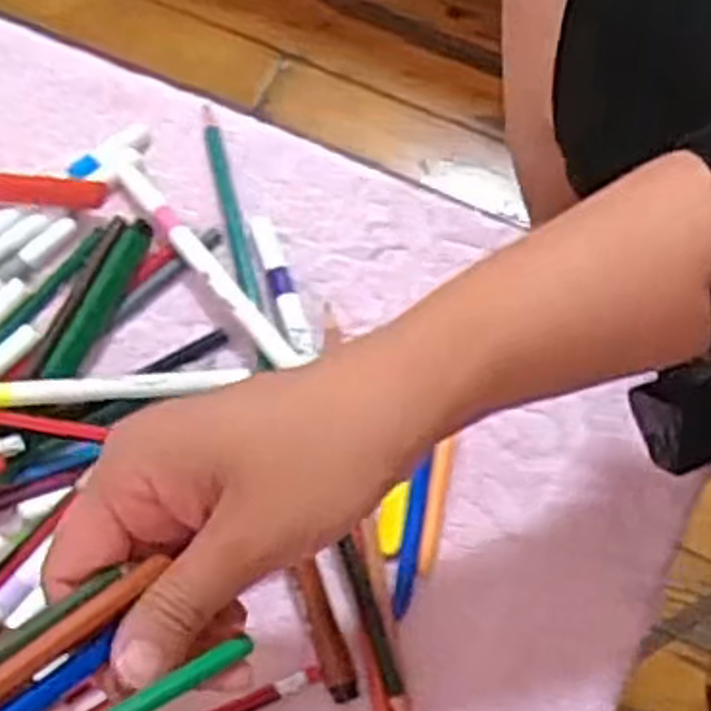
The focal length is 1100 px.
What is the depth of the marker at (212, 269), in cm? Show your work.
Edges: (111, 159), (293, 368)
True size across the view: about 11.9 cm
Size in pixels = sqrt((293 - 111)^2 + (368 - 159)^2) = 277 px
Distance = focal length * true size / size in pixels = 1100 * 11.9 / 277 = 47.3 cm
